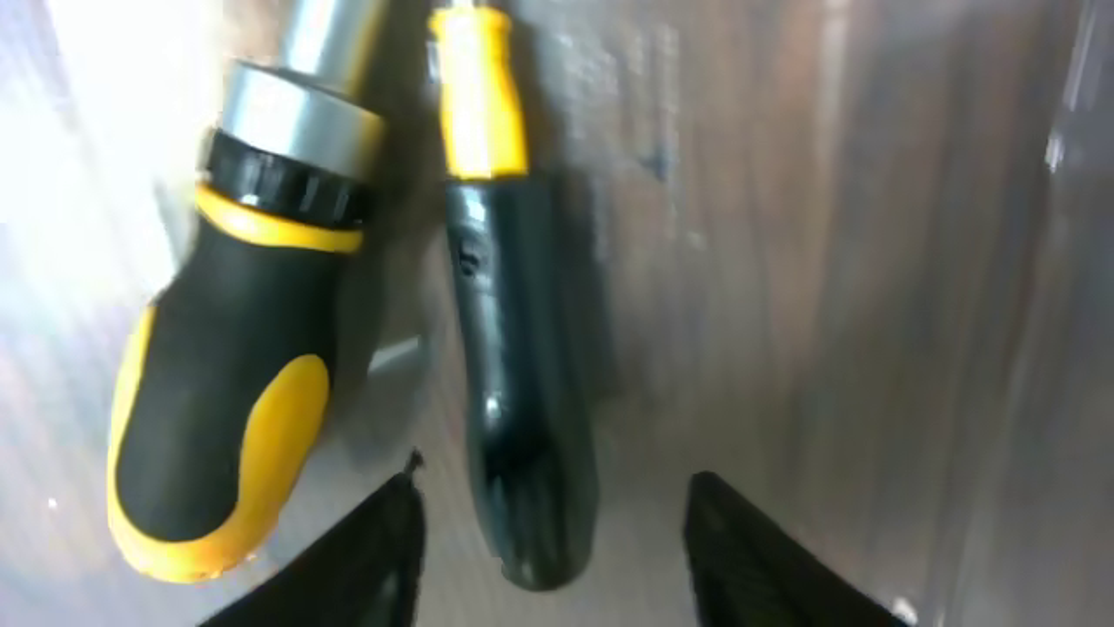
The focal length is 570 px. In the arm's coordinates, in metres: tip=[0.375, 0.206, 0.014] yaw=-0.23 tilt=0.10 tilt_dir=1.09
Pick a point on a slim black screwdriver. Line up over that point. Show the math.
Slim black screwdriver: pixel (507, 350)
Spot straight below the gripper: (550, 503)
Offset right in the picture ≈ -0.007 m
Offset up in the picture ≈ 0.028 m
Picture right, in the arm's axes = (cos(yaw), sin(yaw)) = (cos(-0.23), sin(-0.23)) = (0.974, -0.228)
Picture up, in the arm's axes = (-sin(yaw), cos(yaw)) = (0.228, 0.974)
Move = offset right * picture right + offset up * picture up = -0.007 * (0.974, -0.228) + 0.028 * (0.228, 0.974) = (0.000, 0.029) m
Goal = tip + move = (0.375, 0.206) + (0.000, 0.029) = (0.375, 0.235) m
Distance to move = sqrt(0.000^2 + 0.029^2) = 0.029 m
Lined up to begin with (within 0.02 m)? 0.029 >= 0.02, so no
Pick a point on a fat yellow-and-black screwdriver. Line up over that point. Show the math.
Fat yellow-and-black screwdriver: pixel (228, 401)
Spot straight below the gripper: (550, 503)
Offset right in the picture ≈ -0.047 m
Offset up in the picture ≈ 0.024 m
Picture right, in the arm's axes = (cos(yaw), sin(yaw)) = (cos(-0.23), sin(-0.23)) = (0.974, -0.228)
Picture up, in the arm's axes = (-sin(yaw), cos(yaw)) = (0.228, 0.974)
Move = offset right * picture right + offset up * picture up = -0.047 * (0.974, -0.228) + 0.024 * (0.228, 0.974) = (-0.040, 0.034) m
Goal = tip + move = (0.375, 0.206) + (-0.040, 0.034) = (0.335, 0.240) m
Distance to move = sqrt((-0.040)^2 + 0.034^2) = 0.052 m
Lined up to begin with (within 0.02 m)? 0.052 >= 0.02, so no
